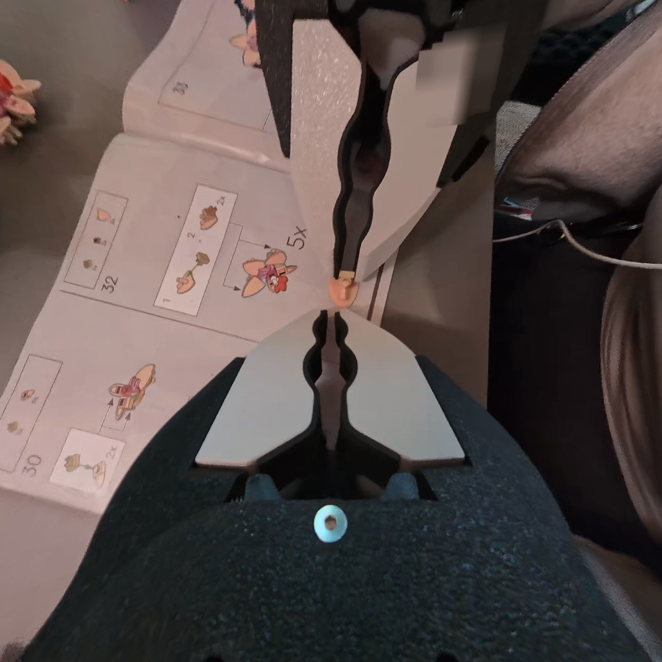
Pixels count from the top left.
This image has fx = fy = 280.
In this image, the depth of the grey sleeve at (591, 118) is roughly 7in.
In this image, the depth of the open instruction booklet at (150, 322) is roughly 6in.
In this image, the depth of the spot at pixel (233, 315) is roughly 6in.
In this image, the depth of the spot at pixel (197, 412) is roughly 3in.
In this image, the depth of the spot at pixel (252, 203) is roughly 6in.
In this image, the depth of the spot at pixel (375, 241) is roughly 5in.
